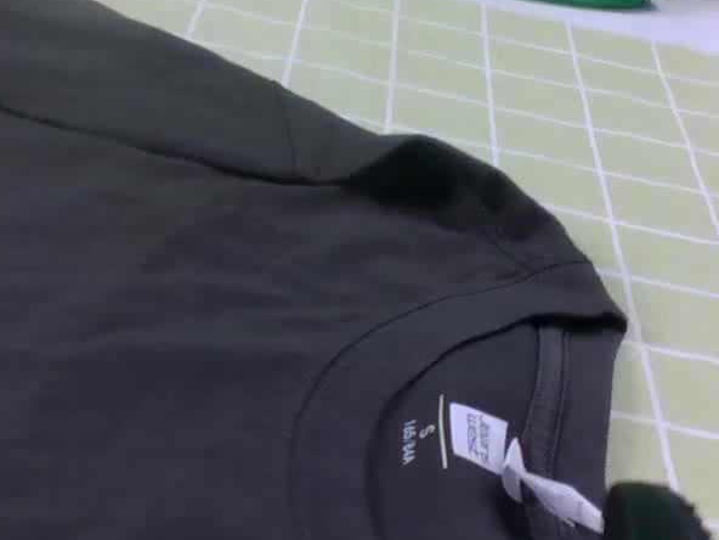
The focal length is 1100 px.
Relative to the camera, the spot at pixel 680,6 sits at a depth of 25 in.
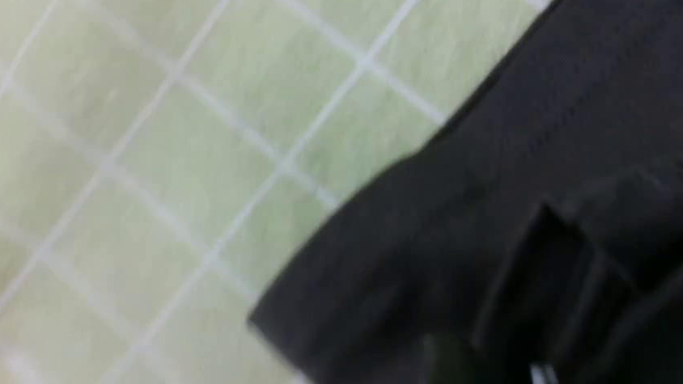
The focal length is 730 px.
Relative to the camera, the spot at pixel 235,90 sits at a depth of 9 in.
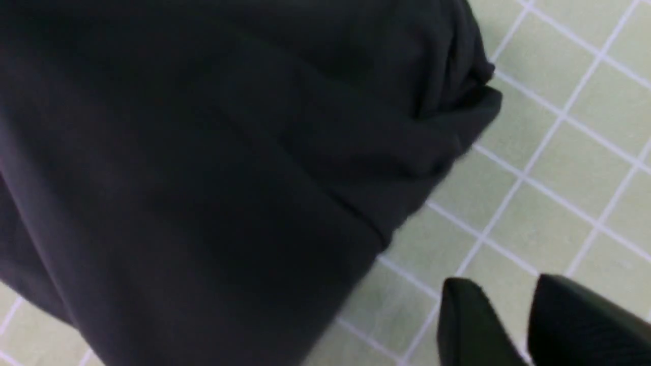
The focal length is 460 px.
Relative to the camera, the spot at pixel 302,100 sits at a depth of 9 in.
